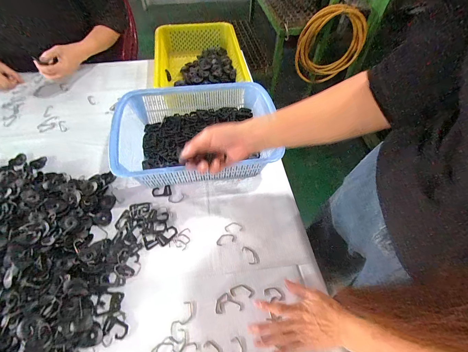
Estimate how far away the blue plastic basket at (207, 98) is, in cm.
58.5
